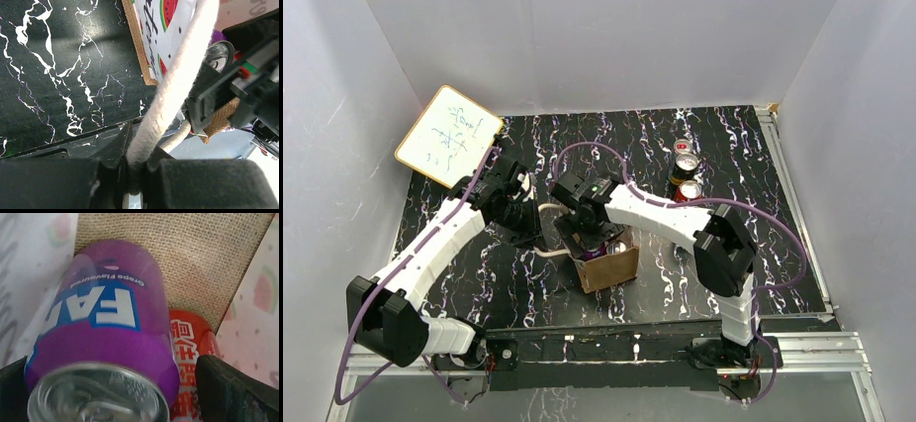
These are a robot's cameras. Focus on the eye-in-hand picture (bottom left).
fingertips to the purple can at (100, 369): 2.0 in
